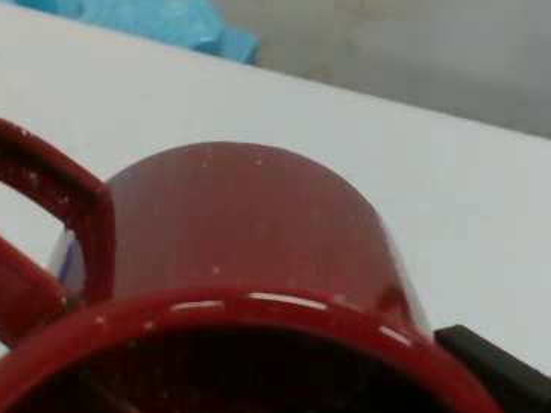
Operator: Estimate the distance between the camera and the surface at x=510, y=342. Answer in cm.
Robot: 47.6
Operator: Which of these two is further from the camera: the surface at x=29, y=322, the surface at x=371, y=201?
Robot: surface at x=371, y=201
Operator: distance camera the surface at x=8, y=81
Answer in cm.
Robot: 62.0
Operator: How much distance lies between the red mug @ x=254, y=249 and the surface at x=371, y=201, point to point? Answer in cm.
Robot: 41.3
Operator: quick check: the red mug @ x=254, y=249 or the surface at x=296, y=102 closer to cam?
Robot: red mug @ x=254, y=249
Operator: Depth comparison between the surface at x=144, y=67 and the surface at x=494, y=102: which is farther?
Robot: surface at x=494, y=102
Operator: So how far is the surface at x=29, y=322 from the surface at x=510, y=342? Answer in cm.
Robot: 37.1
